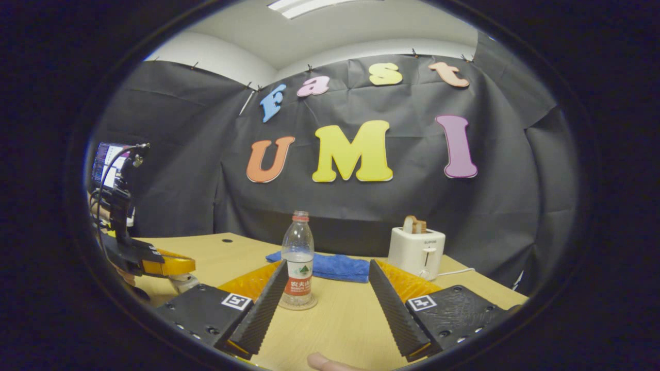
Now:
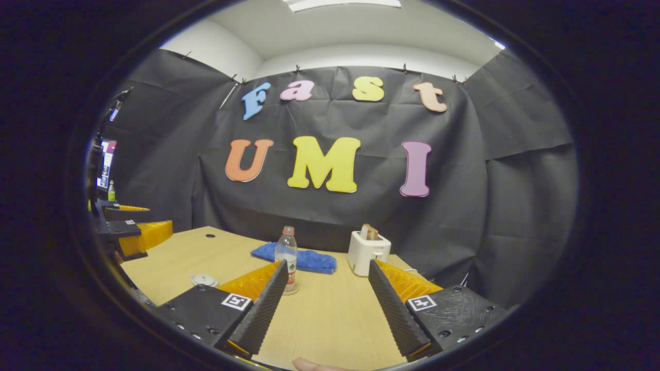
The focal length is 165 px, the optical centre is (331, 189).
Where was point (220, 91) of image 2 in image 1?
[237, 98]
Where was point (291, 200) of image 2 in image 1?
[318, 197]
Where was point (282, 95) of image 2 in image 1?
[299, 92]
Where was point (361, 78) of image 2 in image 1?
[375, 65]
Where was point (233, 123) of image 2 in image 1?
[253, 128]
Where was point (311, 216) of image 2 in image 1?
[341, 213]
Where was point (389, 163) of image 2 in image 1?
[425, 142]
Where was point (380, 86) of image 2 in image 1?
[396, 70]
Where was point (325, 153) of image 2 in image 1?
[351, 140]
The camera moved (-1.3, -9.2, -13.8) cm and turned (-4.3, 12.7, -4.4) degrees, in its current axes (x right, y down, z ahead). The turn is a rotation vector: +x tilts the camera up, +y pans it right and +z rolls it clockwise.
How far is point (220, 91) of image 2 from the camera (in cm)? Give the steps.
In image 1: (237, 98)
Lens distortion: too large to triangulate
Depth ≈ 103.3 cm
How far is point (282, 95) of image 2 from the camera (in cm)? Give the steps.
In image 1: (299, 92)
Lens distortion: too large to triangulate
Depth ≈ 101.1 cm
